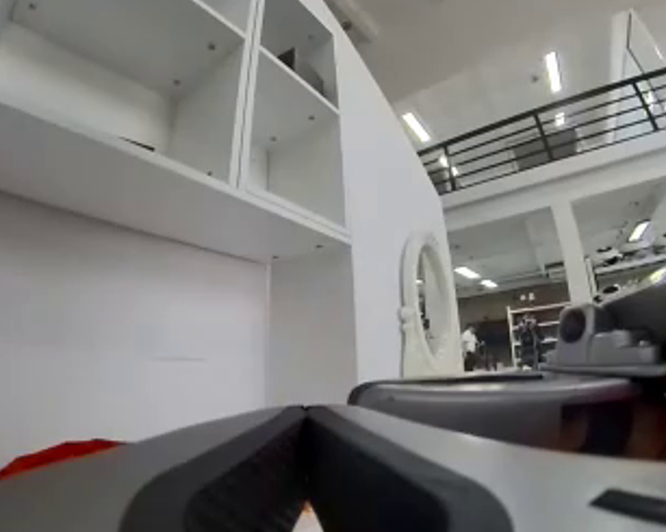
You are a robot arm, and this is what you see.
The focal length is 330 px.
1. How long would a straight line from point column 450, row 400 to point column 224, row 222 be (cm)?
Best guess: 47.3 cm.
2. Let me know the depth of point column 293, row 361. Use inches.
Depth: 26.1 in.
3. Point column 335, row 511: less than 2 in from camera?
no
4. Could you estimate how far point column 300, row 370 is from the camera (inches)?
Depth: 25.6 in.
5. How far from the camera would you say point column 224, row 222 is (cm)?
51.3 cm or so.
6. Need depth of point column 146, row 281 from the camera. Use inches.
20.4 in.
